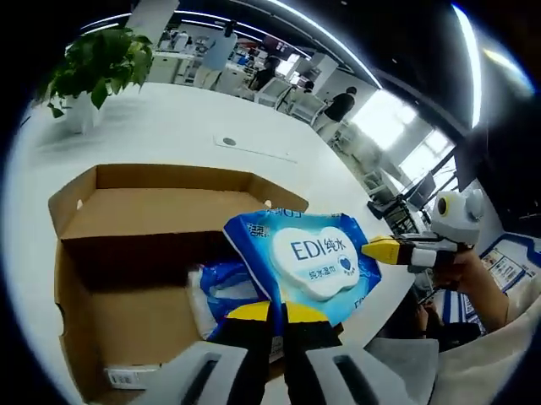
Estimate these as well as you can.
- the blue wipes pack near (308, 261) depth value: 14 centimeters
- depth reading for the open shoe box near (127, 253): 13 centimeters
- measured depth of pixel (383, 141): 374 centimeters
